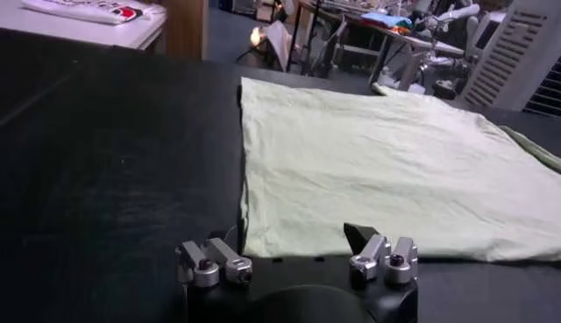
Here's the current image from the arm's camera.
Is the point at (263, 212) nearer than 11 centimeters to the camera or not? Answer yes or no.
Answer: no
Would the point at (134, 96) be farther from the viewpoint than the point at (430, 309)? Answer yes or no.
Answer: yes
Distance of the point at (301, 137) from the lens?
Answer: about 41.0 centimeters
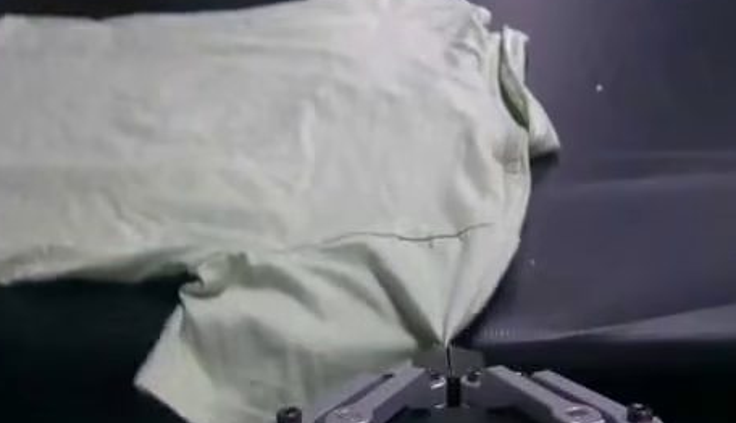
Is the point at (572, 0) nearer than 100 centimeters to the camera or not? Answer yes or no.
Answer: yes
Would the point at (283, 142) be farther from the viewpoint than the point at (247, 278)? Answer yes or no.
Answer: yes
Distance of the point at (107, 83) from the lens?
Answer: about 51.5 centimeters
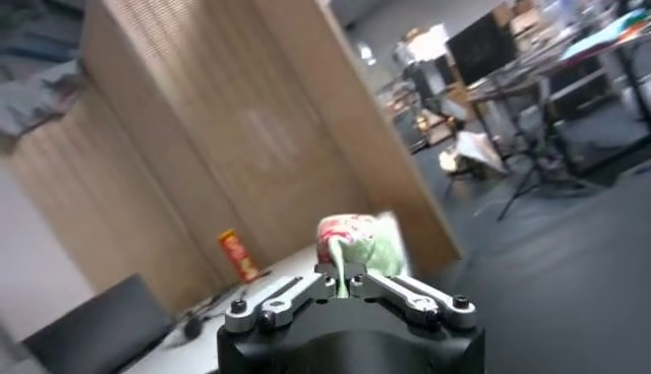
Is the point at (439, 202) nearer than 160 centimeters to the camera or not? Answer yes or no.
Answer: no
Would the point at (629, 141) be farther from the viewpoint than the point at (97, 80)? Answer yes or no.
Answer: yes
Distance of the point at (16, 262) from the lens?
Answer: about 148.3 centimeters
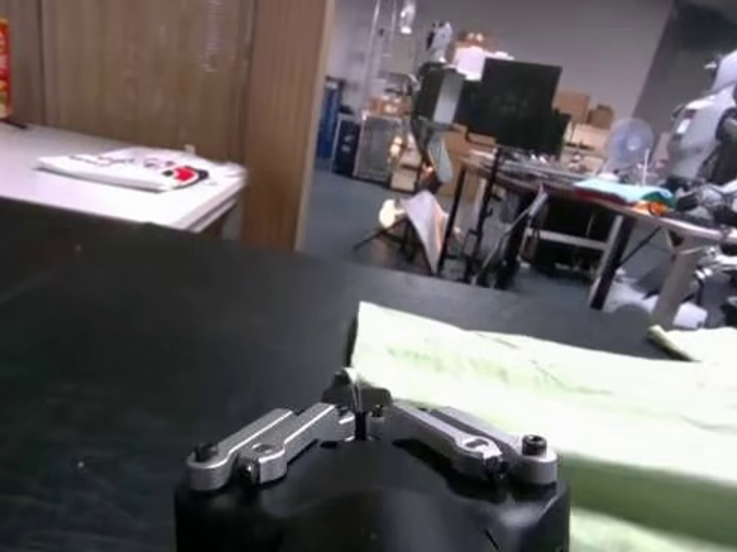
Is the point at (84, 398) nearer than 13 centimeters to the camera or not? Answer yes or no.
Answer: no
Would the point at (101, 404) be farther from the viewpoint than the point at (710, 393)? Answer yes or no.
Answer: no
Distance of the point at (195, 380) from the lens?
Answer: about 29.8 centimeters
